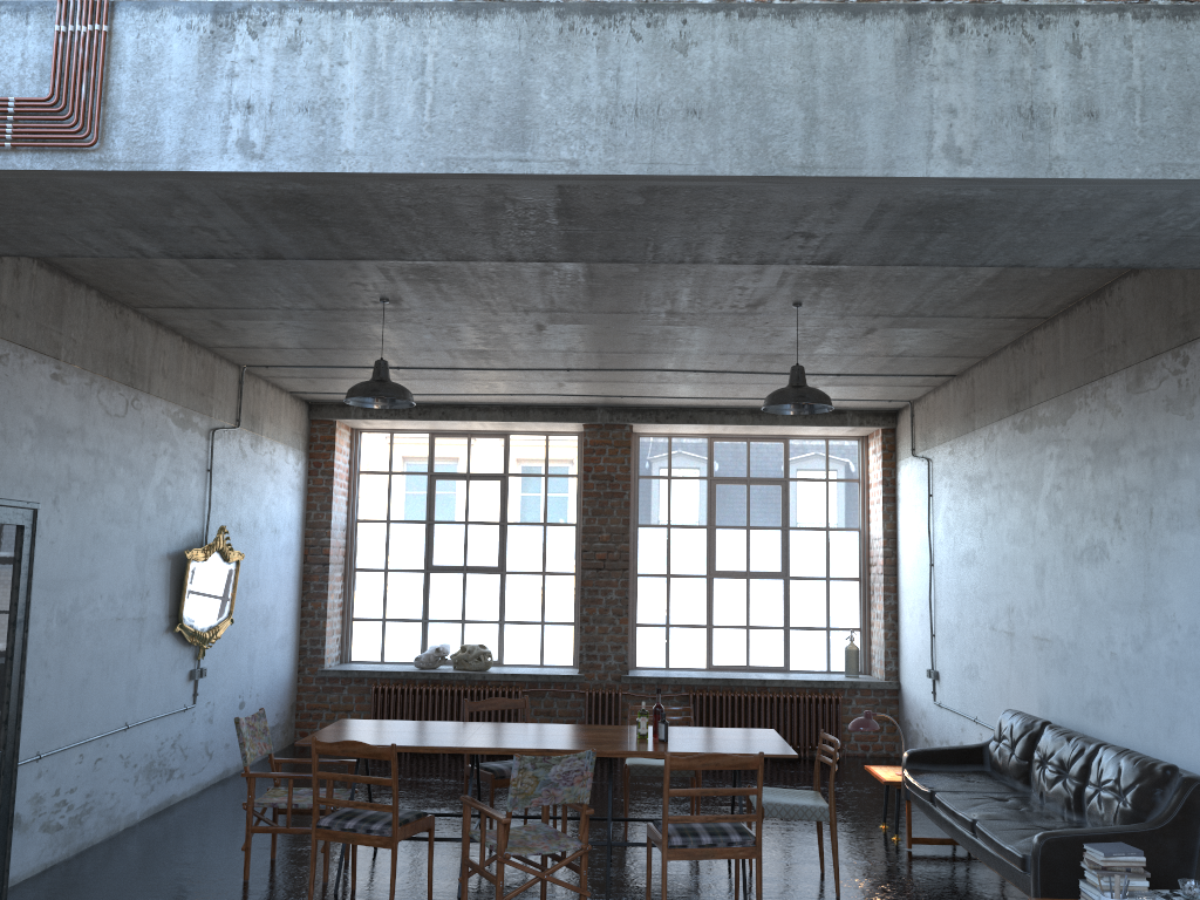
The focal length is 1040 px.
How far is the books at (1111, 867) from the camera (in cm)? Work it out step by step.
Edge pixels: (1082, 862), (1150, 874)
Physical size ≈ 32.2 cm
Apparent size = √((1150 - 1082)² + (874 - 862)²) = 69 px
Distance from the camera = focal length · physical size / apparent size = 1040 · 32.2 / 69 = 485.3 cm
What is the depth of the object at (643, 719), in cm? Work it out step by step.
Edge pixels: (644, 700), (644, 738)
Physical size ≈ 25.1 cm
Apparent size = 738 - 700 = 38 px
Distance from the camera = focal length · physical size / apparent size = 1040 · 25.1 / 38 = 686.9 cm
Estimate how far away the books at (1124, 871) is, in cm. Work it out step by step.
Edge pixels: (1083, 869), (1151, 874)
Physical size ≈ 31.3 cm
Apparent size = √((1151 - 1083)² + (874 - 869)²) = 68 px
Distance from the camera = focal length · physical size / apparent size = 1040 · 31.3 / 68 = 478.7 cm
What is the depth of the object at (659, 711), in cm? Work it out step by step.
Edge pixels: (659, 688), (658, 741)
Physical size ≈ 35.5 cm
Apparent size = √((659 - 658)² + (741 - 688)²) = 53 px
Distance from the camera = focal length · physical size / apparent size = 1040 · 35.5 / 53 = 696.6 cm
